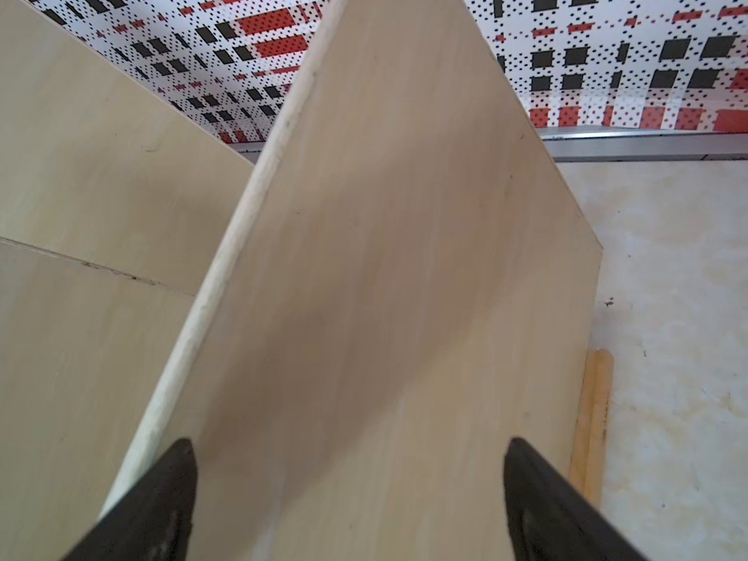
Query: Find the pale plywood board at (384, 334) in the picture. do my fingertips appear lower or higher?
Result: lower
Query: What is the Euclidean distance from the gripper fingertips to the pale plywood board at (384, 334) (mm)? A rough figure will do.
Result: 61 mm
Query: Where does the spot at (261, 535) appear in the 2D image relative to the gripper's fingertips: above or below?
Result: below
